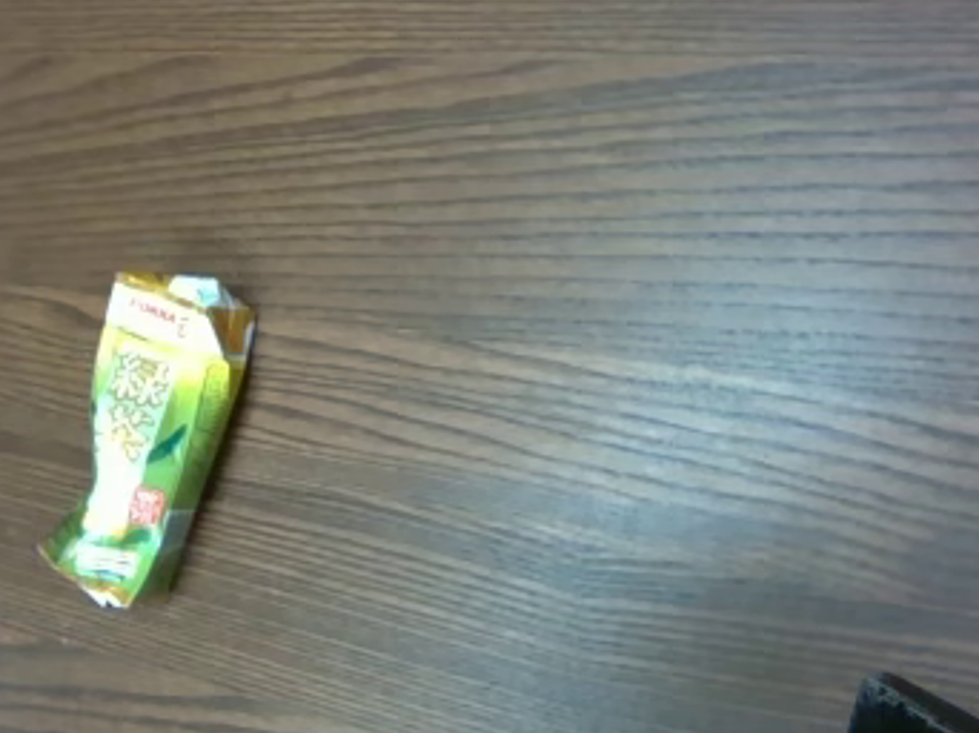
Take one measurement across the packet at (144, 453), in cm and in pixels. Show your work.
Actual size ≈ 13.8 cm
Edge pixels: (103, 602), (193, 279)
Apparent size = √((193 - 103)² + (602 - 279)²) = 335 px
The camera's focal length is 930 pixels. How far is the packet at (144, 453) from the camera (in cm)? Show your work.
Distance from the camera = focal length × actual size / apparent size = 930 × 13.8 / 335 = 38.3 cm
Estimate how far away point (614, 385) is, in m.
0.36
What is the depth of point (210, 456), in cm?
39.7
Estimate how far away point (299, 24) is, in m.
0.43
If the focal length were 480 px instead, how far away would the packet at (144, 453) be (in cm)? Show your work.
Distance from the camera = focal length × actual size / apparent size = 480 × 13.8 / 335 = 19.8 cm
